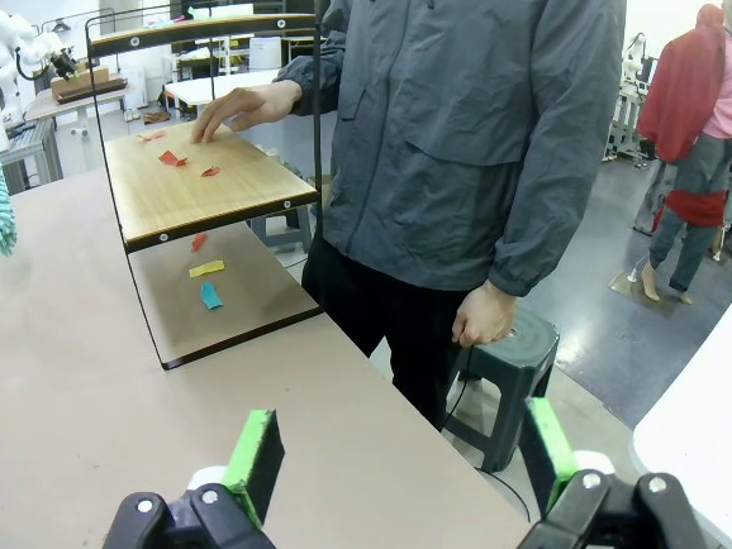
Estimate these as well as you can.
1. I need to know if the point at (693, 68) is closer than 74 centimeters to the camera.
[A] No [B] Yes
A
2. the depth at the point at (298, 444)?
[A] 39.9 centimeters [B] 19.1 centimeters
A
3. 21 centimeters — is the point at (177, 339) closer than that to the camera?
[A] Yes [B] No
B
